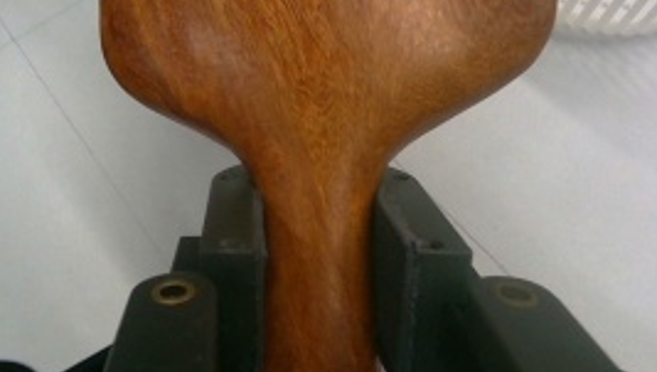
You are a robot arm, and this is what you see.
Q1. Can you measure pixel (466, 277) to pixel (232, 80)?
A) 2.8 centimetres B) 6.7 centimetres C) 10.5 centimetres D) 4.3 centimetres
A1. D

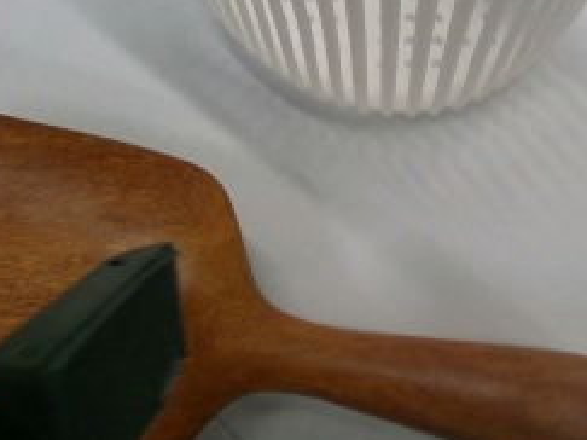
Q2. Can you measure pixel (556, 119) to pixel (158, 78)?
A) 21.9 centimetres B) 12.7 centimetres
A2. B

